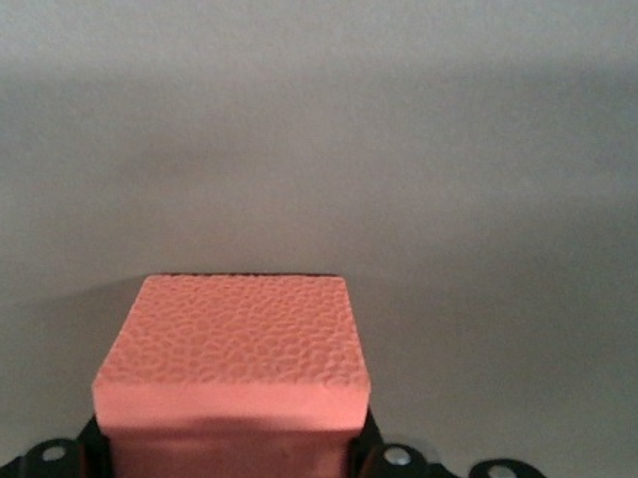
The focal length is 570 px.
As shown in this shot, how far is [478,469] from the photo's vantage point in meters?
0.12

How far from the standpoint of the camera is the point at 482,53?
153 millimetres

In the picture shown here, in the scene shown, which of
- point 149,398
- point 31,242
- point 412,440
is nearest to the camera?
point 149,398

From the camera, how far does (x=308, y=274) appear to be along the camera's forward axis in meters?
0.17

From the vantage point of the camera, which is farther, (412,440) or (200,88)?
(412,440)

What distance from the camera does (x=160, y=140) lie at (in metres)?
0.15

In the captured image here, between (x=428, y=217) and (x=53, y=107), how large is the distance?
0.11m

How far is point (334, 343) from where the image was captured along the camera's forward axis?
0.14 meters

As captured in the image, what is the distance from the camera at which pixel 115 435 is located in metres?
0.12

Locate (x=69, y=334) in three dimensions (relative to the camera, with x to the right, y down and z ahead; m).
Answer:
(-0.079, 0.030, 0.174)

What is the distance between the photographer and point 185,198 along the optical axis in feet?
0.53

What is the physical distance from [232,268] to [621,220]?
119 mm

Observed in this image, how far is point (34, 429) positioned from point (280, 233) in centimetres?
10.9

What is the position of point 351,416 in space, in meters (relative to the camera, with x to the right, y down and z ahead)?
(0.007, 0.038, 0.124)

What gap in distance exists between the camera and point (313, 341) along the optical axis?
13.5cm

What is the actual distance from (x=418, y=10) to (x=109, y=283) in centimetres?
11.8

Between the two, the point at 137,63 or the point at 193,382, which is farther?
the point at 137,63

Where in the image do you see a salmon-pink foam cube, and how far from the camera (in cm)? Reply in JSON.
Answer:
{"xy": [230, 363], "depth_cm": 12.4}
